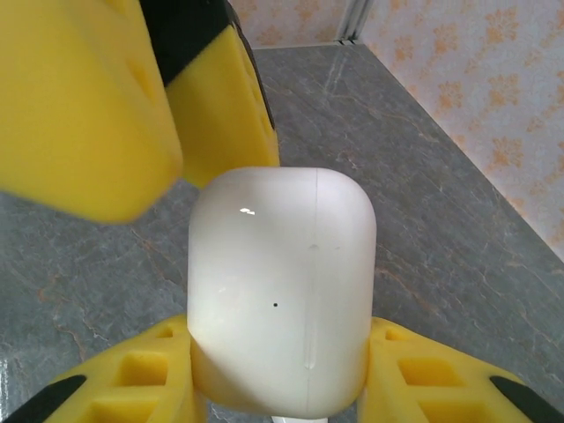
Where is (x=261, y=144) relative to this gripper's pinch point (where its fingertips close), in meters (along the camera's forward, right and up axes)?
(0.019, -0.008, 0.056)

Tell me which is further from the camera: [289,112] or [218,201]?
[289,112]

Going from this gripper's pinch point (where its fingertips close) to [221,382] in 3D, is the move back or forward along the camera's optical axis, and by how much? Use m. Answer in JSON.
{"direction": "back", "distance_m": 0.017}

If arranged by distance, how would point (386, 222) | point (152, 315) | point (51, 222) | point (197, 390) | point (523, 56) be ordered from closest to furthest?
point (197, 390) → point (152, 315) → point (51, 222) → point (386, 222) → point (523, 56)

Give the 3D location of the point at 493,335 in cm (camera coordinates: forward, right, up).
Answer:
(39.1, 23.8, -14.5)

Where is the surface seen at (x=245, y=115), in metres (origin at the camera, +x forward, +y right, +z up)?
(0.108, -0.013, 0.029)

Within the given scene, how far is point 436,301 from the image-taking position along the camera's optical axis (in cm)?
40.0

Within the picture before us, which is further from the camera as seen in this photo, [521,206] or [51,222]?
[521,206]

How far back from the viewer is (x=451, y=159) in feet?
1.846

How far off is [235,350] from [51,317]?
314 millimetres

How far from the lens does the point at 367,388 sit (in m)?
0.063

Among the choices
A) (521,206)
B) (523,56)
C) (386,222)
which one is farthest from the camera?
(521,206)

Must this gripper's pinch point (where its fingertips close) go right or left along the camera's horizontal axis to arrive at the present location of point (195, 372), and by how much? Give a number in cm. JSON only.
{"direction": "left", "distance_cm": 1.7}

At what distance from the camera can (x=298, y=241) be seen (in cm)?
7.3

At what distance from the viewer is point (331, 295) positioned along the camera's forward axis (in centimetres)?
7.3

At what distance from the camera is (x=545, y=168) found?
0.498m

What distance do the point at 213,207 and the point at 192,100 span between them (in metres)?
0.040

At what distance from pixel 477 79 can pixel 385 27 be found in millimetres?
239

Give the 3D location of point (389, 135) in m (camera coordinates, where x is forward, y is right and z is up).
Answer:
(0.563, 0.171, 0.120)

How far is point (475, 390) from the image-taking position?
0.193ft

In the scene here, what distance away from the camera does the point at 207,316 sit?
0.245ft

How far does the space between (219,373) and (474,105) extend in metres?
0.630

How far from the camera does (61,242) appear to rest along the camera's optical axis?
0.347 meters

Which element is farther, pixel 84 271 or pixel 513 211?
pixel 513 211

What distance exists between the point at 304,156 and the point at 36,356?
0.370 metres

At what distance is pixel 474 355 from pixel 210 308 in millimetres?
397

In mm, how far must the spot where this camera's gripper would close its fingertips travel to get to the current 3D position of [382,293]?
324
